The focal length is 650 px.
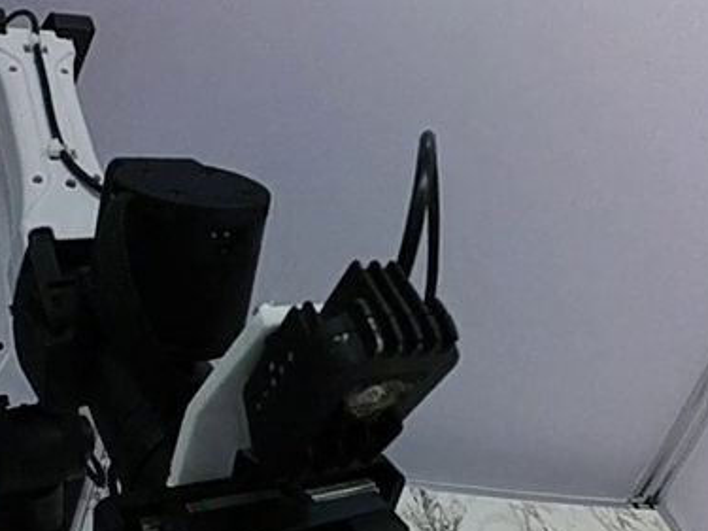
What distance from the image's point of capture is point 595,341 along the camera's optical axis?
0.744 m

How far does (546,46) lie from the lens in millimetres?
602

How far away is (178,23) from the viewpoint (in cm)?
54.9

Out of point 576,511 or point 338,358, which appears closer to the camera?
point 338,358

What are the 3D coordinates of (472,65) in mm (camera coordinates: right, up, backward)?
(113, 193, -600)

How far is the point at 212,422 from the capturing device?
16.9 cm

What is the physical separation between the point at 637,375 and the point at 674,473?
18.4 centimetres

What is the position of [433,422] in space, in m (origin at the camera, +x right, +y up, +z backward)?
(0.094, -0.185, -0.752)

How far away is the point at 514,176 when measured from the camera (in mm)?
651

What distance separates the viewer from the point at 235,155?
1.978 ft

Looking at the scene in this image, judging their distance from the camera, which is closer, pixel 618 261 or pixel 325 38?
pixel 325 38

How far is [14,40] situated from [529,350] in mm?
612

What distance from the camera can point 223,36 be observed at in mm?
559

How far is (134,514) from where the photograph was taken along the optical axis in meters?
0.162

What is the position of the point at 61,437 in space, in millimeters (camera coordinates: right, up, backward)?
(-210, -120, -423)

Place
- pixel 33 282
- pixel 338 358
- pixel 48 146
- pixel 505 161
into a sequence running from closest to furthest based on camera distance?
pixel 338 358 < pixel 33 282 < pixel 48 146 < pixel 505 161

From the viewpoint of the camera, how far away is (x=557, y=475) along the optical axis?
0.821 metres

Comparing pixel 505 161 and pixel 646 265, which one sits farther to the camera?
pixel 646 265

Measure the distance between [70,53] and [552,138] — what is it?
0.462 meters

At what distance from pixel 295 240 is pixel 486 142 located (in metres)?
0.213

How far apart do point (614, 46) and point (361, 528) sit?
58.9 centimetres

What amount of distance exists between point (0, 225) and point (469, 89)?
43.1 centimetres

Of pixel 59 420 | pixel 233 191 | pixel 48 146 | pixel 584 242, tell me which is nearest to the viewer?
pixel 233 191
